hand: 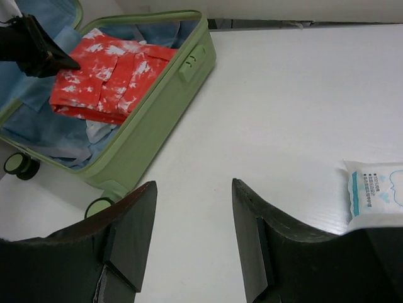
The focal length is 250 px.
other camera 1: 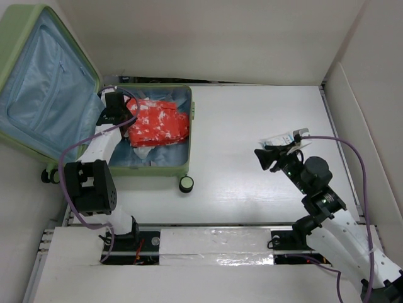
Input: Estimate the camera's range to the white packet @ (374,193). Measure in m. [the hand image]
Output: Approximately 0.288 meters.
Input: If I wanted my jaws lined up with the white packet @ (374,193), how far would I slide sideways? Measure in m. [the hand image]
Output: 0.207 meters right, approximately.
